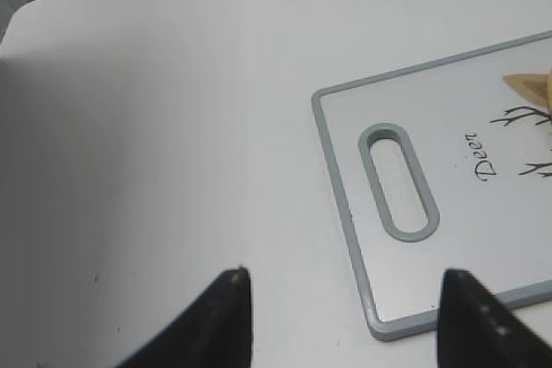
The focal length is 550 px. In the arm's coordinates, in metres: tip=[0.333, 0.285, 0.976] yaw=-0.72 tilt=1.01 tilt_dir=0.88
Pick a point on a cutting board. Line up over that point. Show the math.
Cutting board: pixel (545, 228)
Going straight down, the gripper lands: below the picture
Error right in the picture ≈ 0.128 m
Error up in the picture ≈ 0.143 m
Picture right, in the arm's axes = (cos(yaw), sin(yaw)) = (cos(-0.72), sin(-0.72)) = (0.752, -0.659)
Picture up, in the arm's axes = (-sin(yaw), cos(yaw)) = (0.659, 0.752)
Move = error right × picture right + error up × picture up = 0.128 × (0.752, -0.659) + 0.143 × (0.659, 0.752) = (0.190, 0.023) m
Goal = tip + move = (0.333, 0.285) + (0.190, 0.023) = (0.523, 0.308) m
Length of the move = √(0.190² + 0.023²) = 0.191 m
Lined up before the move (within 0.02 m)? 0.191 ≥ 0.02, so no
